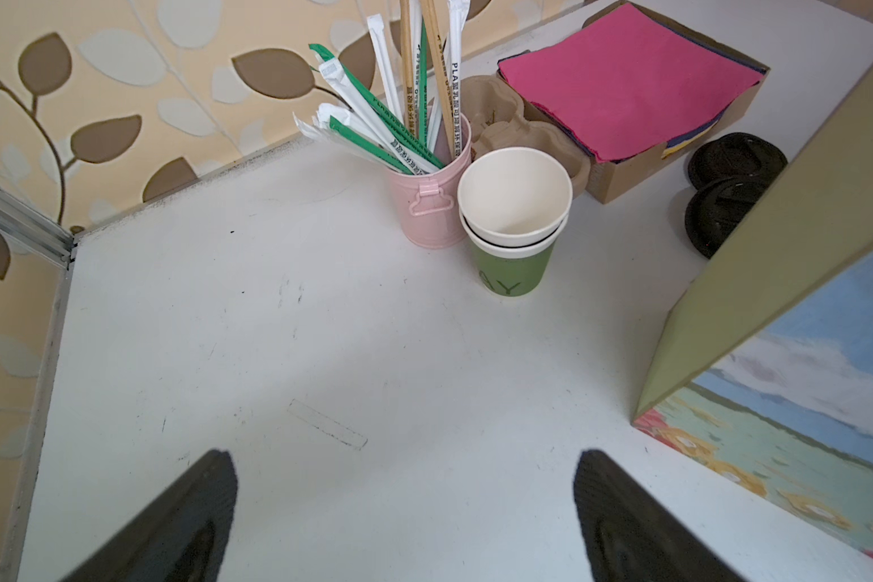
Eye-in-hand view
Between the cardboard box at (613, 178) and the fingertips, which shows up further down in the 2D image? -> the fingertips
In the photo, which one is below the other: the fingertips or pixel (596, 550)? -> pixel (596, 550)
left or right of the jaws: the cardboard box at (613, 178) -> right
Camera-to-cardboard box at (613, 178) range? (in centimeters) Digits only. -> 38.9
